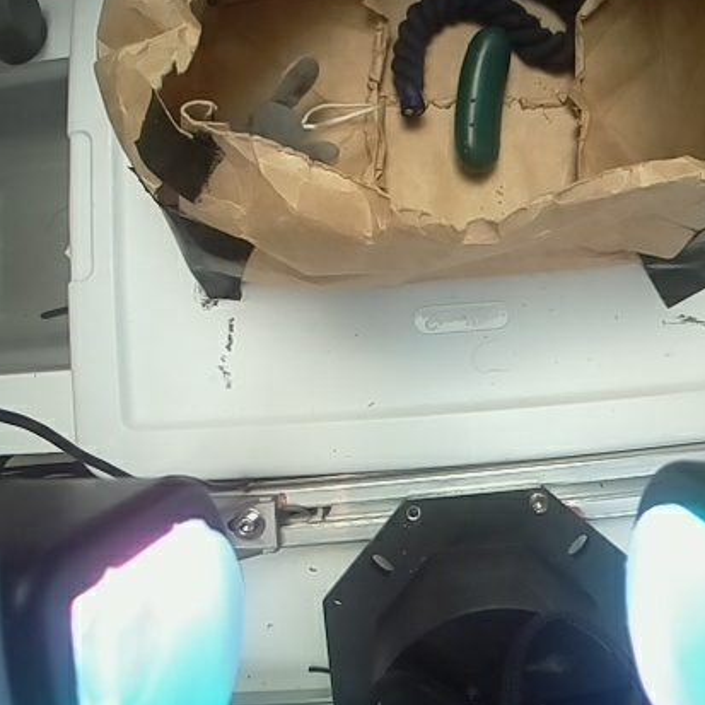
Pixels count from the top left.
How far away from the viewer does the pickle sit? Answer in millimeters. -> 277
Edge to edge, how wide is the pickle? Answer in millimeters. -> 23
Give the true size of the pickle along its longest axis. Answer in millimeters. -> 75
